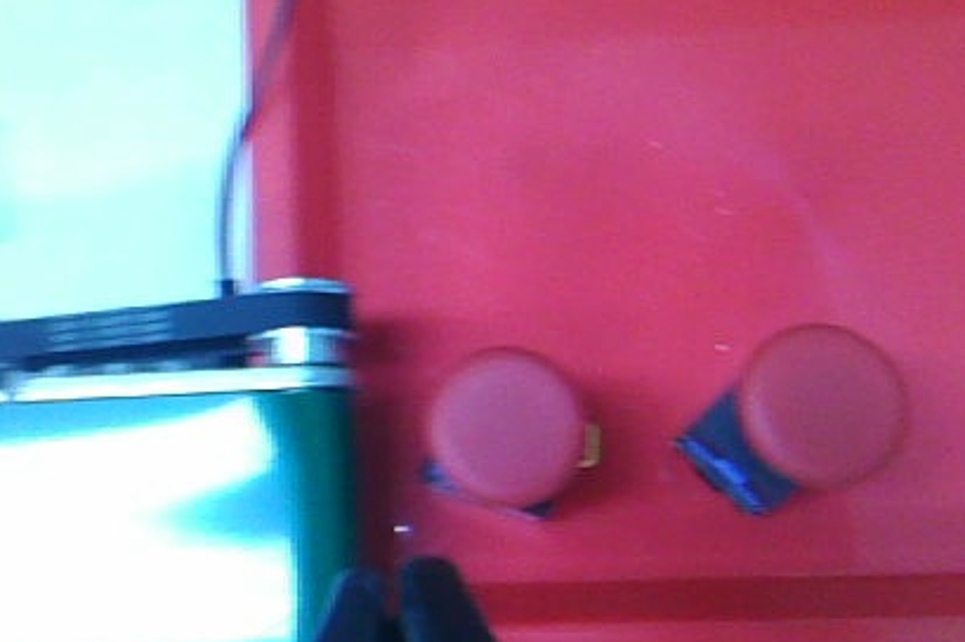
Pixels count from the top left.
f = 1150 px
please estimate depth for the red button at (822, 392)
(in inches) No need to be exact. The depth of the red button at (822, 392) is 11 in.
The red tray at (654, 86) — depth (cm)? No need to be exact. Seen from the camera, the red tray at (654, 86) lies at a depth of 37 cm.
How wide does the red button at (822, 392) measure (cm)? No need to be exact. From the image, the width of the red button at (822, 392) is estimated at 4 cm.
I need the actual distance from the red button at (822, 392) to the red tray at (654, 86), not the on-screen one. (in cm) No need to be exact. distance from the red button at (822, 392) to the red tray at (654, 86) is roughly 14 cm
